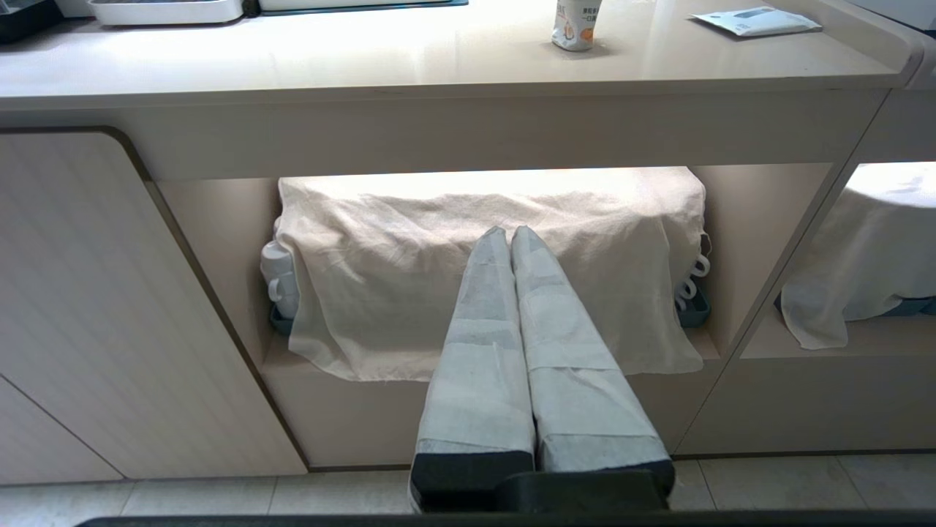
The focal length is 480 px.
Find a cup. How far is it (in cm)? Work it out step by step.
Location: (577, 25)
Opposite edges: (554, 20), (594, 27)
Size in the image = √((594 - 554)² + (27 - 20)²) = 41 px
Real size ≈ 4.6 cm
Depth = focal length × real size / size in the image = 480 × 4.6 / 41 = 53.9 cm
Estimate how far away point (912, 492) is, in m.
1.07
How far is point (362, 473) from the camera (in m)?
1.10
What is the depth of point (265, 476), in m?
1.10
